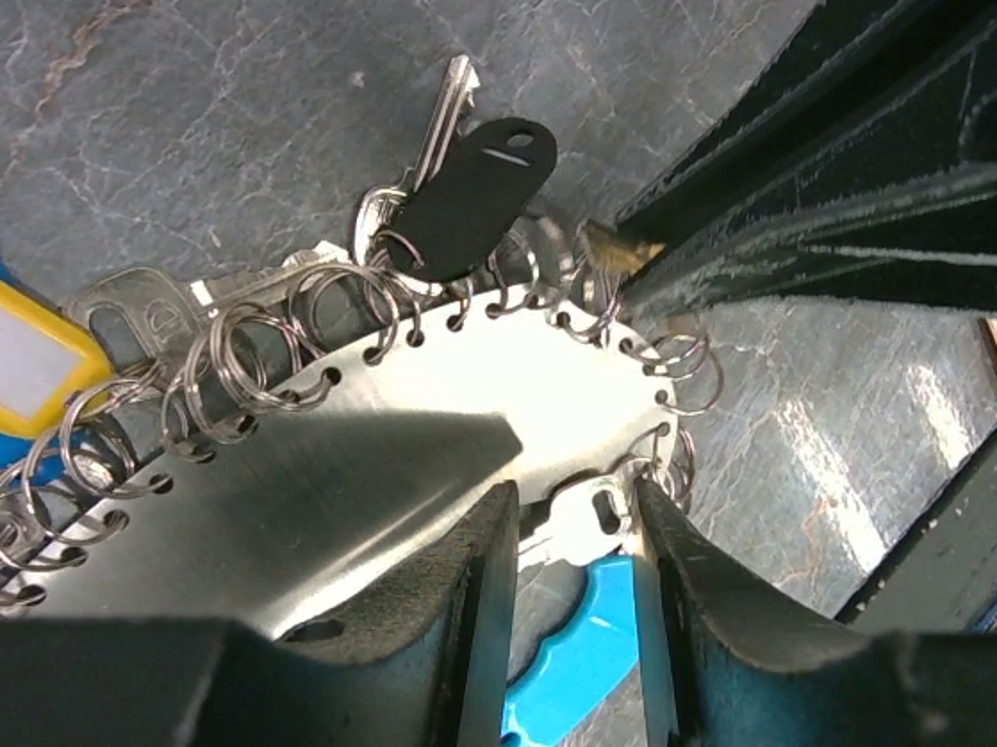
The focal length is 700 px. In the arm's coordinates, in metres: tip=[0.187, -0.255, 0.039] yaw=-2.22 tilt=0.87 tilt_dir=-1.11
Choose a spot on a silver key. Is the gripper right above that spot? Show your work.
Silver key: pixel (576, 537)
Going straight down, the gripper lands at: (523, 473)
Error right in the picture ≈ 0.013 m
Error up in the picture ≈ -0.018 m
Picture right, in the arm's axes = (cos(yaw), sin(yaw)) = (cos(-2.22), sin(-2.22)) = (-0.605, -0.797)
Picture up, in the arm's axes = (-sin(yaw), cos(yaw)) = (0.797, -0.605)
Move = error right * picture right + error up * picture up = 0.013 * (-0.605, -0.797) + (-0.018) * (0.797, -0.605) = (-0.022, 0.001) m
New position = tip + move = (0.187, -0.255) + (-0.022, 0.001) = (0.165, -0.254) m
Length of the move = sqrt((-0.022)^2 + 0.001^2) = 0.022 m
Lined up (within 0.02 m)? 0.022 >= 0.02, so no
